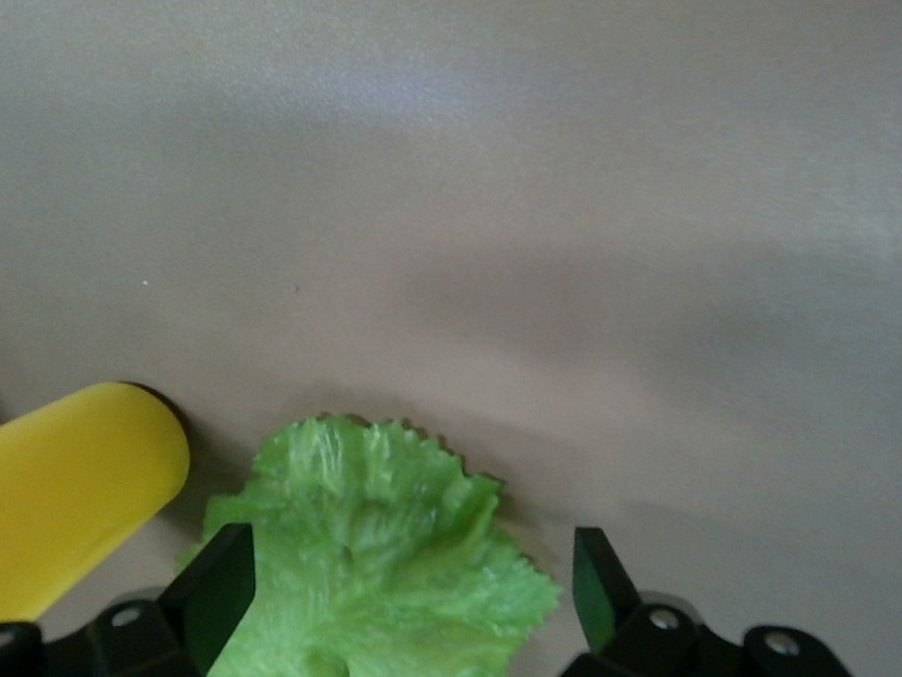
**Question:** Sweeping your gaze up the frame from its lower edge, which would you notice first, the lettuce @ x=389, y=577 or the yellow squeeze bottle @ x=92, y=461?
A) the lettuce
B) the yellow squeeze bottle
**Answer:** A

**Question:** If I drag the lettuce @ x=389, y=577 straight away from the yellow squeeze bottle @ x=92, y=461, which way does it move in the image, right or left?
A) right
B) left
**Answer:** A

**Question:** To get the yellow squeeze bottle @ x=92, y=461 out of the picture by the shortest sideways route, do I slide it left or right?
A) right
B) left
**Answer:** B

